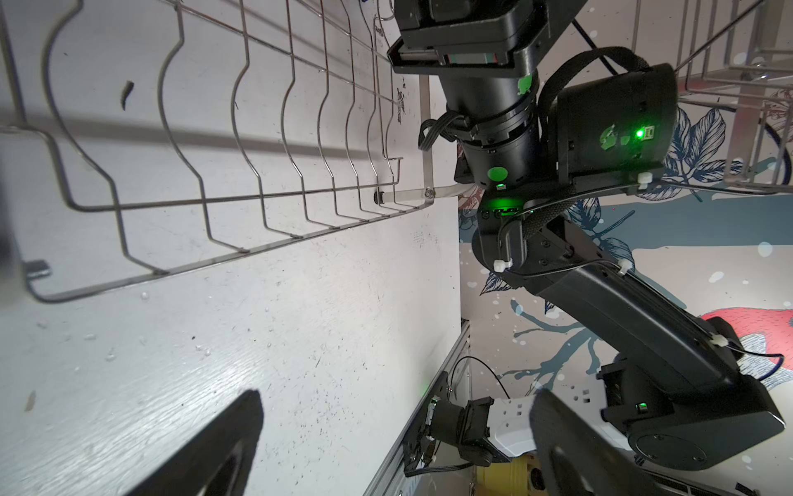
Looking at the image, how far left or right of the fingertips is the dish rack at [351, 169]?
left: 47 millimeters

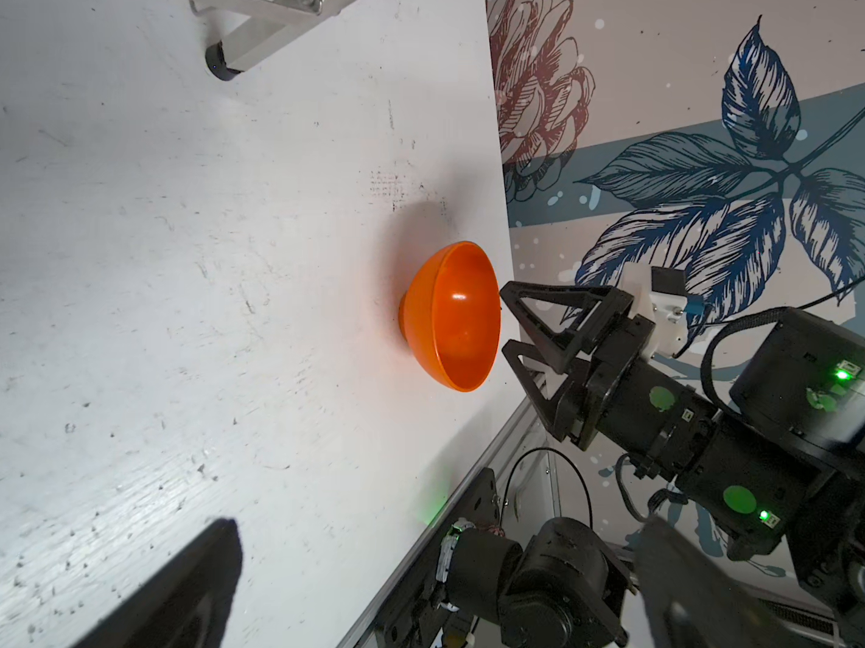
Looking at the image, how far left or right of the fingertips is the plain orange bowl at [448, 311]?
right: 14 millimeters

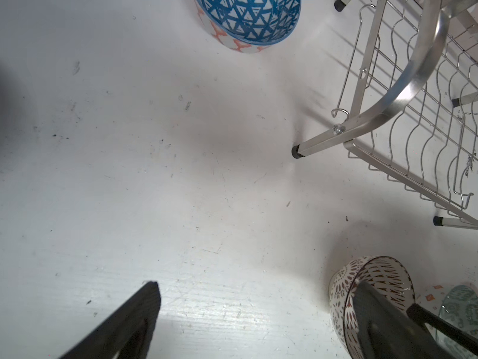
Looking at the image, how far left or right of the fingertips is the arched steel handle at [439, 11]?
right: 122 millimeters

